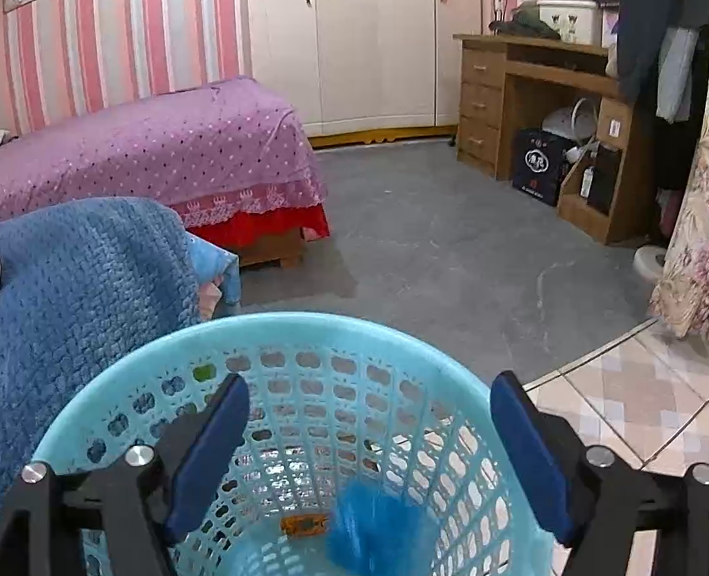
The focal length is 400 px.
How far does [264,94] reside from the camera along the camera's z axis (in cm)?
129.5

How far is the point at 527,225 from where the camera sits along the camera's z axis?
145.0cm

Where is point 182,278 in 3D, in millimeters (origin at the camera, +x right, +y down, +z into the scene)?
(-194, -9, 422)

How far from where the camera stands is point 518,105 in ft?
5.426

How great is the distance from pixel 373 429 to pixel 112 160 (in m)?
0.961

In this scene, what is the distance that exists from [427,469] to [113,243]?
370 mm

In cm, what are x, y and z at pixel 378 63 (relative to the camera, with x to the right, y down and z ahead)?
(14.2, -139.8, 221.3)

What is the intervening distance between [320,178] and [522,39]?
46.55 inches

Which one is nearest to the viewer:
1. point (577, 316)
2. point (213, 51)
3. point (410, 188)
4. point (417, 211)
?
point (577, 316)

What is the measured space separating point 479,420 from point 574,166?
1.596 m

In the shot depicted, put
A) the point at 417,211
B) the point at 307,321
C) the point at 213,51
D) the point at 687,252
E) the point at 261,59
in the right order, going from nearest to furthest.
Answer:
the point at 307,321, the point at 687,252, the point at 417,211, the point at 261,59, the point at 213,51

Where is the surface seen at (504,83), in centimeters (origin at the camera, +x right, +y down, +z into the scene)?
(69.3, -94.6, 158.8)

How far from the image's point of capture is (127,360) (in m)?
0.209

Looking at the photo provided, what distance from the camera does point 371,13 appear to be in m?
2.016

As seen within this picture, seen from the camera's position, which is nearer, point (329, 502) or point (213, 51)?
point (329, 502)

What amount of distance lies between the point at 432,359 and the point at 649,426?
2.606ft

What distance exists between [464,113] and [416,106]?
563 millimetres

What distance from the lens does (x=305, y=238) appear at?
114.5 cm

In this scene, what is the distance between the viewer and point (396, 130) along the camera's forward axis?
8.167 ft

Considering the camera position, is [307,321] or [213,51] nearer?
[307,321]

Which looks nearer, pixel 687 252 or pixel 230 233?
pixel 687 252

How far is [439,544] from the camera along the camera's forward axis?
23.1 cm

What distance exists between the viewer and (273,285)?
1179mm
